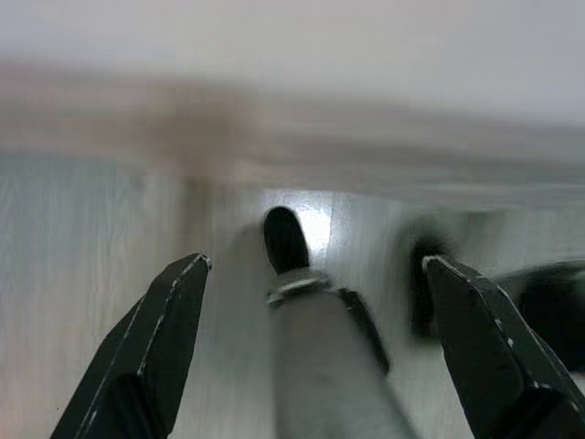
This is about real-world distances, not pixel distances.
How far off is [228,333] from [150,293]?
575mm

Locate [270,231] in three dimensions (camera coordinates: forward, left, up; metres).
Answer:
(0.607, 0.041, -0.021)

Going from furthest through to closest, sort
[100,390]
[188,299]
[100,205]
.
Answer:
[100,205], [188,299], [100,390]

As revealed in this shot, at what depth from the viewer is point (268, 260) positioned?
62.3 centimetres

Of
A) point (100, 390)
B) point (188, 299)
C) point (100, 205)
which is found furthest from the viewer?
point (100, 205)

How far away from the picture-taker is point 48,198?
58.8 centimetres

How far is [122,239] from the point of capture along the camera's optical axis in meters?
0.60

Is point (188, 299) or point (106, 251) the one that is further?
point (106, 251)

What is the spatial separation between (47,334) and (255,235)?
37.4cm

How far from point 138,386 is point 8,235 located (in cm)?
67.3

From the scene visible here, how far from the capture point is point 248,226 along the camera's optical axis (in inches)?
24.30

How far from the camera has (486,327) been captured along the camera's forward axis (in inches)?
3.11

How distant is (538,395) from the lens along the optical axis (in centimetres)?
6.6

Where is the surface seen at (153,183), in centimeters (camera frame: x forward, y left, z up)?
(59.6, 22.9, 5.8)

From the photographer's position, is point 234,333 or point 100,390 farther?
point 234,333

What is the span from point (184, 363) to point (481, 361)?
0.222 feet

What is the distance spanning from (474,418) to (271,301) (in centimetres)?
31.6

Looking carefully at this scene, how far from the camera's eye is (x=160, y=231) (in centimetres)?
60.5

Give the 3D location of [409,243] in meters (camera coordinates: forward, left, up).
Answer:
(0.642, -0.199, -0.043)

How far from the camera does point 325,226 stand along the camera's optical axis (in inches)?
24.81

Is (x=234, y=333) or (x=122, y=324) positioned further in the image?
(x=234, y=333)

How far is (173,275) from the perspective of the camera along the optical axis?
88mm

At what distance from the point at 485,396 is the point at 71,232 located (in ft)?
2.15
